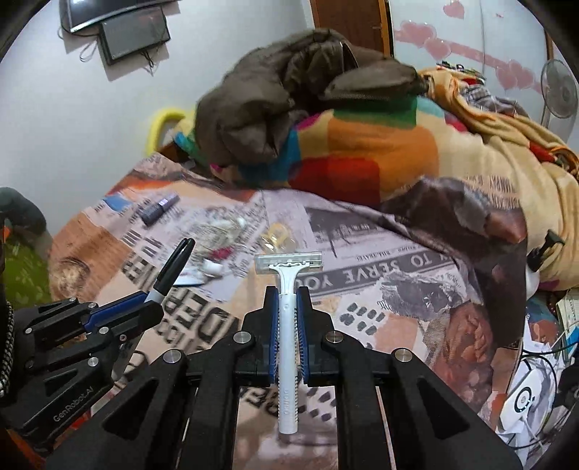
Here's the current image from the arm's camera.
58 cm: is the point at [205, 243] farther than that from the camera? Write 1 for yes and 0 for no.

0

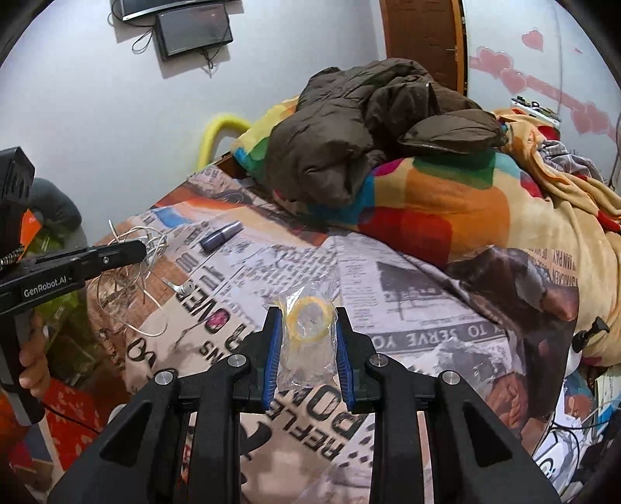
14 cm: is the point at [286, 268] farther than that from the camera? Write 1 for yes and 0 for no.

1

